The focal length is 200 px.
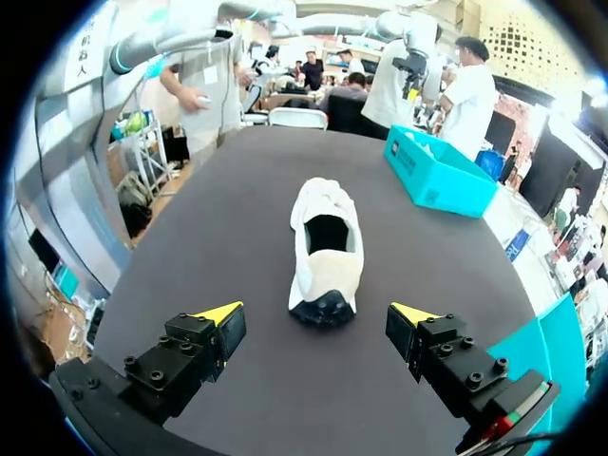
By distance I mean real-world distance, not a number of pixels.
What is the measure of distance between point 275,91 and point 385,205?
113.72 inches

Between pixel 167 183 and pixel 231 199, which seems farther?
pixel 167 183

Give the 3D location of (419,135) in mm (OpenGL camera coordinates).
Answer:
(426, 411, -684)

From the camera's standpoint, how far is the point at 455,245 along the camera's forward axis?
0.41 meters

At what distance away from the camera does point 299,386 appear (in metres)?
0.19

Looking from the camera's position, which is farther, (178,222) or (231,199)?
(231,199)

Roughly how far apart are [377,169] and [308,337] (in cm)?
57.4

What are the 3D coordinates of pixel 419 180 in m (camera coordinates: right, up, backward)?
(0.278, 0.146, -0.482)

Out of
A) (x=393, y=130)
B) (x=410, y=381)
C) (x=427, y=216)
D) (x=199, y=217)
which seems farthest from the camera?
(x=393, y=130)

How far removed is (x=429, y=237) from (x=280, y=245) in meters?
0.34

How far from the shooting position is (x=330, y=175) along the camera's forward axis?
0.55 meters

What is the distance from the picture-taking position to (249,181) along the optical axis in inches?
19.08

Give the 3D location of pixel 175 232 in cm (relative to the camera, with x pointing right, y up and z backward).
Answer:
(-29.0, 0.3, -33.4)

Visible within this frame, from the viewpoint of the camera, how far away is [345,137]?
0.87 meters

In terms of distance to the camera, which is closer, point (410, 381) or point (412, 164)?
point (410, 381)

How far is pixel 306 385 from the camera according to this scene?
0.19 metres

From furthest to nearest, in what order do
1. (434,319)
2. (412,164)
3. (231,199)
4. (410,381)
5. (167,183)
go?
(167,183) > (412,164) > (231,199) > (410,381) > (434,319)

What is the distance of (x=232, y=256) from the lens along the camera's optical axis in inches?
12.44

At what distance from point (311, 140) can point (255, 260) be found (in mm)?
638

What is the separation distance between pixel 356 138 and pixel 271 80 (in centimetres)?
297.5

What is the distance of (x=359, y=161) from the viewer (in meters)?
0.66

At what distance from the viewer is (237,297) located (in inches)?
10.39

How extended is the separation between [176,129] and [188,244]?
296.0 cm
